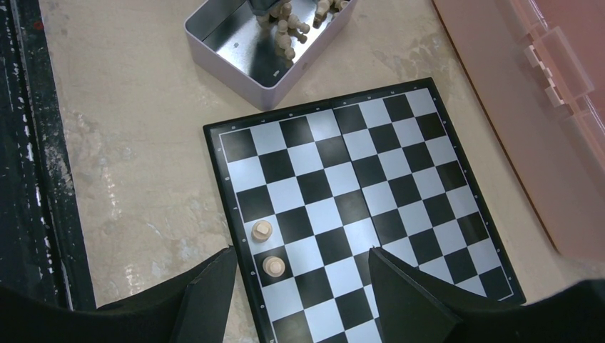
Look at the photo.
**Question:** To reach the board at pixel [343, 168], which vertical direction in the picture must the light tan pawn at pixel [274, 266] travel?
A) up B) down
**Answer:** A)

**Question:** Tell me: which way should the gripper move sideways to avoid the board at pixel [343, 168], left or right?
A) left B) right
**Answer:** A)

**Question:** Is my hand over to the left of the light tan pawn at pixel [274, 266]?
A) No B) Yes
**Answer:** A)

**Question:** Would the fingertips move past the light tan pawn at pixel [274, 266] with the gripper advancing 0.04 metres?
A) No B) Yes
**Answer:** A)

